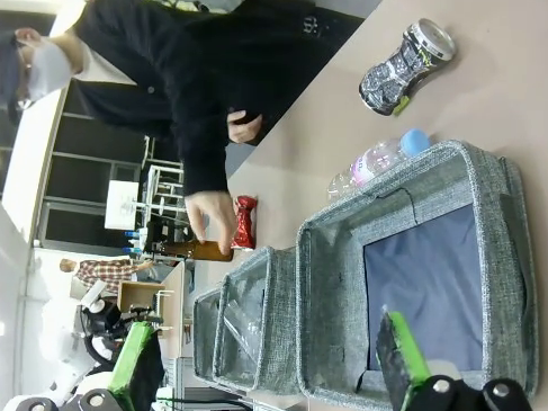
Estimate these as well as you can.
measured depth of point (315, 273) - 521 mm
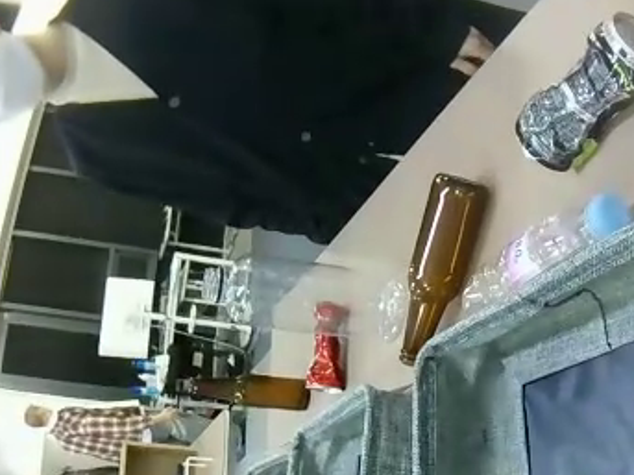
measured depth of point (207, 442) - 2540 mm
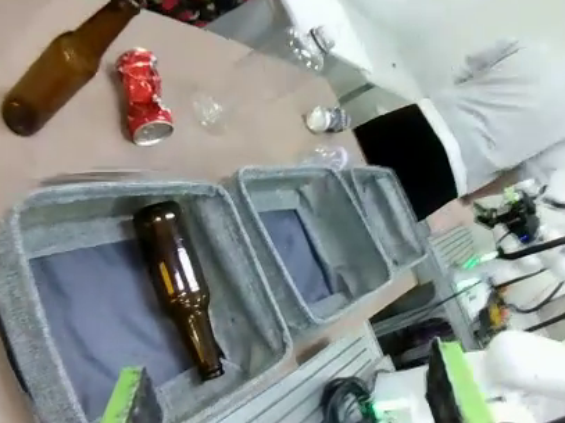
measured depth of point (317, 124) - 1061 mm
